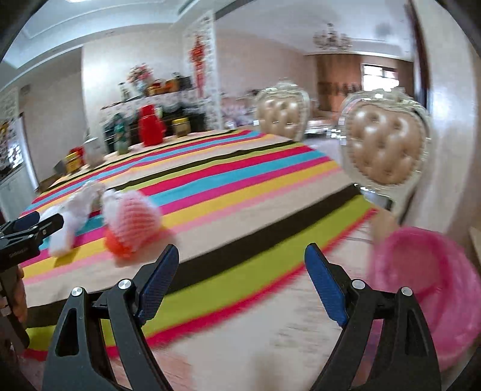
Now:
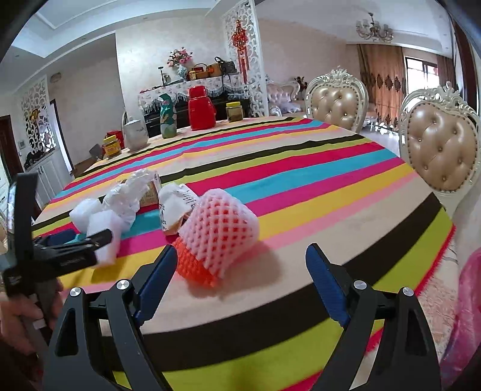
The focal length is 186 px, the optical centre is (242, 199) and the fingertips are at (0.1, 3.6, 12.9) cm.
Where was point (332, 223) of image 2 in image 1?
[229, 214]
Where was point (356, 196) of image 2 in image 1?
[260, 192]
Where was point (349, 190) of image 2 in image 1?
[256, 188]
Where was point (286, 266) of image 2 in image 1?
[183, 244]
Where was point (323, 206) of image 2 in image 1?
[226, 201]
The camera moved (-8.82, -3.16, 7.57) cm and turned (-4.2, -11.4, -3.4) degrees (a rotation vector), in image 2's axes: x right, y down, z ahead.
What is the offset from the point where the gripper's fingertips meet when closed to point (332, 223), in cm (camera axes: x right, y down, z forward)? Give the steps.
Match in image 1: (229, 214)
Lens distortion: too large to triangulate
Estimated depth ~ 24.0 cm
Right of the camera ~ 12.8 cm
Down from the camera ~ 3.4 cm
Offset = (right, down, depth) - fingertips = (12.8, 3.4, 24.0) - (0.1, 3.6, 12.9) = (12.7, -0.2, 11.1) cm
Between the fingers? no
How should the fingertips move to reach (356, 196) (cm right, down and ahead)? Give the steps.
Match in image 1: (260, 192)
Lens distortion: too large to triangulate
Estimated depth ~ 28.5 cm
Right of the camera ~ 20.0 cm
Down from the camera ~ -0.5 cm
Offset = (right, down, depth) - fingertips = (20.0, -0.5, 28.5) - (0.1, 3.6, 12.9) = (19.9, -4.1, 15.6) cm
Between the fingers? no
